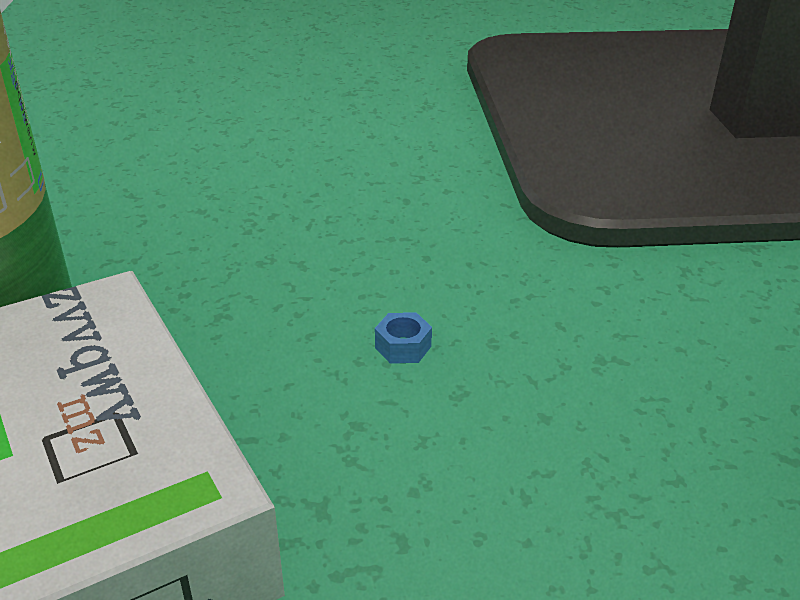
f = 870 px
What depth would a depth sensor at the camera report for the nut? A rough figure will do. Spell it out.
Twenty-three centimetres.
